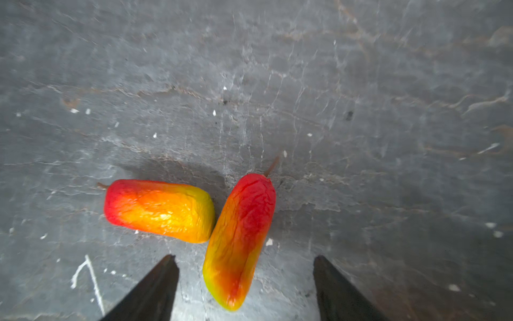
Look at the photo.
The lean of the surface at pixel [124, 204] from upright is 86°.
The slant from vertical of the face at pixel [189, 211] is 73°.
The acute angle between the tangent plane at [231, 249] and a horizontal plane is 12°.
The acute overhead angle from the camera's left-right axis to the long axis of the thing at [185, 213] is 12°.
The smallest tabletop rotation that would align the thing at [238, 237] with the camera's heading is 25°.
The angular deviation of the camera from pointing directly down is 8°.
